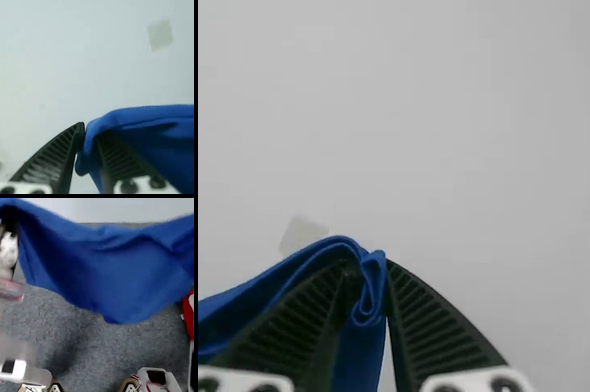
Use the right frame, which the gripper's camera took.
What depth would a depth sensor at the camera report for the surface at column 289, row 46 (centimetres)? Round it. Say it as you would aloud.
Forty-one centimetres
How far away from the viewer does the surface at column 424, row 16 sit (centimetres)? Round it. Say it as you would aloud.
Forty-two centimetres
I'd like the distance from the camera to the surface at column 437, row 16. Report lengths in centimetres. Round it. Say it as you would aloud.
Forty-two centimetres
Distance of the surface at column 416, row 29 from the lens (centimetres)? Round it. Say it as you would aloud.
Forty-two centimetres
